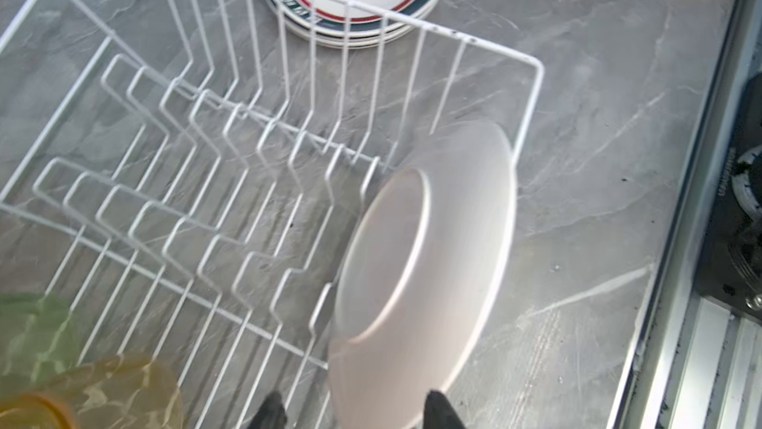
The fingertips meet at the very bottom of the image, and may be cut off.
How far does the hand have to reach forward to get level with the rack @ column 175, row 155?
10.5in
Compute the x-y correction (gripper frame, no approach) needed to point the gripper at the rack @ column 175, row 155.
left 6.2in, down 1.6in
